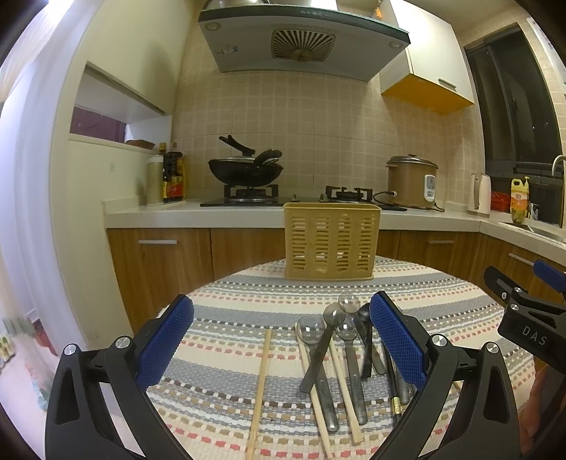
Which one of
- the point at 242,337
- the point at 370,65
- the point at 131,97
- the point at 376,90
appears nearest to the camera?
the point at 242,337

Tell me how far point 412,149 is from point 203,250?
1.336m

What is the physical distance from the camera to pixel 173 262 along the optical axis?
24.62 inches

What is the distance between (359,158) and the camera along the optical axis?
1171 millimetres

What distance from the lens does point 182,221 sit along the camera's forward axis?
0.589 m

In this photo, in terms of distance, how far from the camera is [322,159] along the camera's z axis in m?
1.163

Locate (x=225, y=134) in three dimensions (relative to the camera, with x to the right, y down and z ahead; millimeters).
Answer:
(-313, -527, 1100)

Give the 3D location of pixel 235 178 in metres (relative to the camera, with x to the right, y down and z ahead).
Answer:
(-0.178, -0.194, 0.803)

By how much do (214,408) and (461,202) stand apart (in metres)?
1.579

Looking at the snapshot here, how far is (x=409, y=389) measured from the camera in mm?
152

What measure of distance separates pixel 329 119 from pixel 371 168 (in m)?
0.371

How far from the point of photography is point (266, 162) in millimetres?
742

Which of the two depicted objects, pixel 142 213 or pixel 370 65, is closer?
pixel 142 213

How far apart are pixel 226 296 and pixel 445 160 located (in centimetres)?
161.9

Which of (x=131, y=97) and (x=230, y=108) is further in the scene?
(x=230, y=108)

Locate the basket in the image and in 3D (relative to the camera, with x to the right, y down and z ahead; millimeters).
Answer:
(332, 241), at (92, 22, 405)

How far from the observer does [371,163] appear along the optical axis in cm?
118.0

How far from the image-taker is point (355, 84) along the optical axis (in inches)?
42.21
